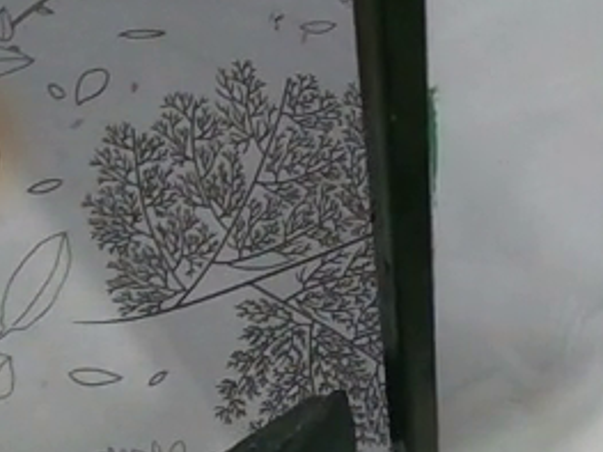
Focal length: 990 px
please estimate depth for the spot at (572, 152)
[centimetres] ~11.5 centimeters
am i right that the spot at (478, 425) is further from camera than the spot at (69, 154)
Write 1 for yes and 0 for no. 0
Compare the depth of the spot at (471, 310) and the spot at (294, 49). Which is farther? The spot at (294, 49)
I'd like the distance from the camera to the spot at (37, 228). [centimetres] ~20.3 centimeters
